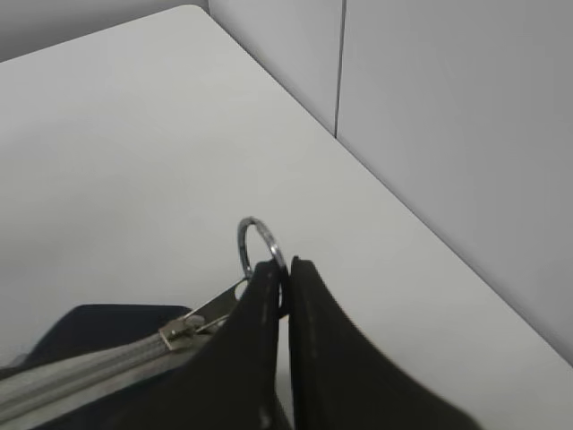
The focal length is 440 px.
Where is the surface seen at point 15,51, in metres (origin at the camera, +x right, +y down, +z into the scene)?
(-0.442, -0.238, 0.716)

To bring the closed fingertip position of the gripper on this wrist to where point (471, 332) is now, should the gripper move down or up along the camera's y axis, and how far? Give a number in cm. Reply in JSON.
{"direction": "down", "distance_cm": 8.1}

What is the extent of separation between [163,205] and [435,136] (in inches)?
10.89

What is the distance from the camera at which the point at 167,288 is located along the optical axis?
1.291 feet

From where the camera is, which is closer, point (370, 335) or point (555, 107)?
point (555, 107)

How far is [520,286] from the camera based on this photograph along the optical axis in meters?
0.361

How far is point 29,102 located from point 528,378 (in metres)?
0.649

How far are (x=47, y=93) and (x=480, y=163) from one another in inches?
22.11

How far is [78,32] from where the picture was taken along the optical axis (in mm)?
748

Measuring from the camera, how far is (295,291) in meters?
0.098

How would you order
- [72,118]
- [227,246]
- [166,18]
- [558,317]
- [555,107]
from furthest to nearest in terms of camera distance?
[166,18] → [72,118] → [227,246] → [558,317] → [555,107]

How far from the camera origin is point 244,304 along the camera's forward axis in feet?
0.305

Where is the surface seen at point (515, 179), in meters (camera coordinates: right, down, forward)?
(0.165, -0.014, 0.323)

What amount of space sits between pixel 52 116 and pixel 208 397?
60.8 cm

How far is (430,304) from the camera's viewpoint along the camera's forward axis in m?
0.369

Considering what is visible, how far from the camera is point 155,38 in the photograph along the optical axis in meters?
0.697

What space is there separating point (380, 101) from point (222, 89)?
25.3 centimetres

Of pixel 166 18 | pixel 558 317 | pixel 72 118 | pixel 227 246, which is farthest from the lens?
pixel 166 18

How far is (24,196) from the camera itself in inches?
18.92

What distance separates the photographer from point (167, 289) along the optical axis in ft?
1.287

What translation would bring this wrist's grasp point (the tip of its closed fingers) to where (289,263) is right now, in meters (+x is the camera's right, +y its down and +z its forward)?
(0.002, 0.035, 0.283)

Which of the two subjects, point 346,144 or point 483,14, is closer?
point 483,14

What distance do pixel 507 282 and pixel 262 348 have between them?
0.353 meters

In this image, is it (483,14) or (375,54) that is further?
(375,54)

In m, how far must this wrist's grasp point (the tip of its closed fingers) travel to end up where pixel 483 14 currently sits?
0.258

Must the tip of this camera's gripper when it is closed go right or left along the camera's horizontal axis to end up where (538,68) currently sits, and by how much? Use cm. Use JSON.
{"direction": "right", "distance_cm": 15.4}

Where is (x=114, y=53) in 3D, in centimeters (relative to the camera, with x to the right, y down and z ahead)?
(-26.5, -22.1, 67.3)
